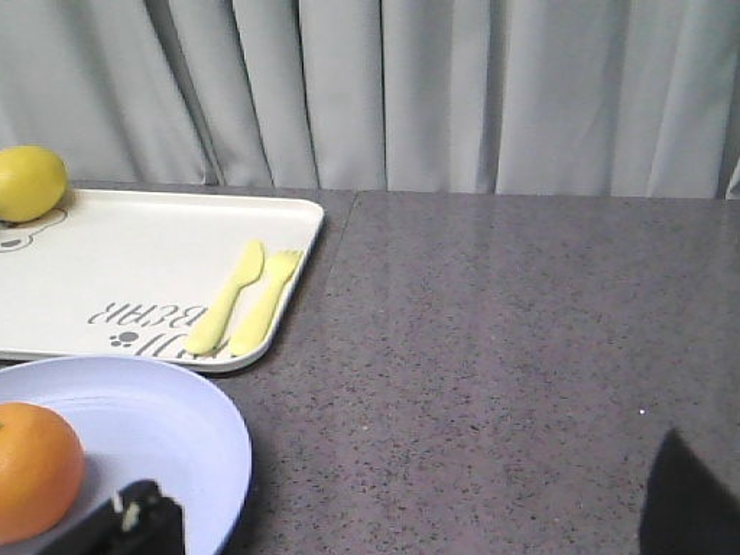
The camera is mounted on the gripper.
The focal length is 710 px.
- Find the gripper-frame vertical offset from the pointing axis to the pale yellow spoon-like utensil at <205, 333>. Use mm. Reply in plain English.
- It's 111 millimeters down in the gripper's frame.
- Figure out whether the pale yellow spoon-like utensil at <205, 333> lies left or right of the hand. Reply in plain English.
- Left, as far as I can tell.
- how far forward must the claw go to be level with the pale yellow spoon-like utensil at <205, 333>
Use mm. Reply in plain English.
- 380 millimeters forward.
